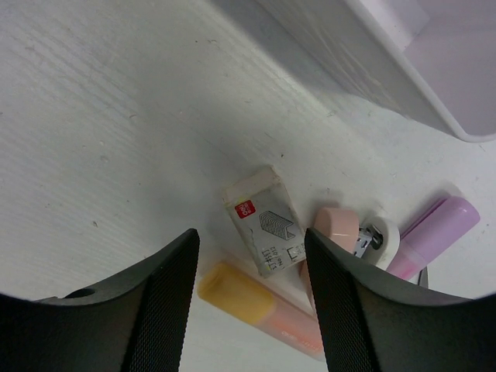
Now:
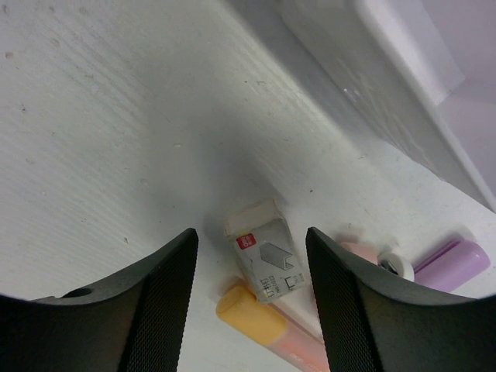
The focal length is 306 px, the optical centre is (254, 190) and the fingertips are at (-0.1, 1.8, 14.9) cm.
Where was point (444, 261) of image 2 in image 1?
[432, 220]
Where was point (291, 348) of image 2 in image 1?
[282, 325]
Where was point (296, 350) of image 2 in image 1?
[287, 328]
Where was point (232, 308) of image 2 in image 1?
[213, 286]
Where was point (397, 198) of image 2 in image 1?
[374, 156]
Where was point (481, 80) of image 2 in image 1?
[444, 16]
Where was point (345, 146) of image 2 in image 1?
[312, 105]
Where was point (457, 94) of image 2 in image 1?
[423, 36]
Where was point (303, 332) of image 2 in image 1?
[294, 308]
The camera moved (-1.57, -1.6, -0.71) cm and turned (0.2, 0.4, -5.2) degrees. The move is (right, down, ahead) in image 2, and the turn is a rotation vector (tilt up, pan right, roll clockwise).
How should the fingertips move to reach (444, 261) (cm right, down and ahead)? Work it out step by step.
Same point in image 1: (432, 220)
Lens distortion: small
Corrected for the turn = (432, 220) rotated by (-0.2, -0.4, 5.2) degrees = (426, 237)
Disparity in y = 237 − 261 = -24 px
Pixels from centre = 237 − 190 = 47 px
Depth = (focal length × move down − pixels from centre × move ahead) ÷ disparity = (306 × (-1.6) − 47 × (-0.71)) ÷ (-24) = (-489.6 − (-33.37)) ÷ (-24) = -456.23 ÷ (-24) = 19.0 cm
Right of the camera ≈ 12.0 cm
Down from the camera ≈ 4.5 cm
From the fingertips = (right, down, depth) − fingertips = (12.0, 4.5, 19.0) − (-0.1, 1.8, 14.9) = (12.1, 2.7, 4.1) cm
If I closed now, would that point be between the fingertips? no
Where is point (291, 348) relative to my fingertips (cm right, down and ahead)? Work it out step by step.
Same point in image 1: (282, 325)
Lens distortion: small
Corrected for the turn = (282, 325) rotated by (-0.2, -0.4, 5.2) degrees = (267, 328)
Disparity in x = 267 − 291 = -24 px
Pixels from centre = 267 − 254 = 13 px
Depth = (focal length × move right − pixels from centre × move ahead) ÷ disparity = (306 × (-1.57) − 13 × (-0.71)) ÷ (-24) = (-480.42 − (-9.23)) ÷ (-24) = -471.19 ÷ (-24) = 19.6 cm
Right of the camera = (x − centre x) × depth ÷ focal length = (291 − 254) × 19.6 ÷ 306 = 2.4 cm
Down from the camera = (y − centre y) × depth ÷ focal length = (348 − 190) × 19.6 ÷ 306 = 10.1 cm
From the fingertips = (right, down, depth) − fingertips = (2.4, 10.1, 19.6) − (-0.1, 1.8, 14.9) = (2.5, 8.3, 4.7) cm
If I closed now, would that point be between the fingertips? no
